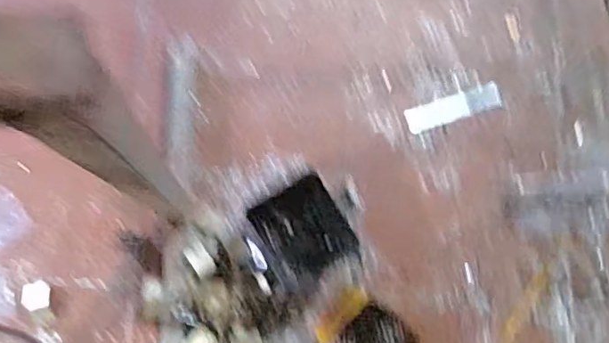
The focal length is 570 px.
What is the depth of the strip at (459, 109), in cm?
108.3
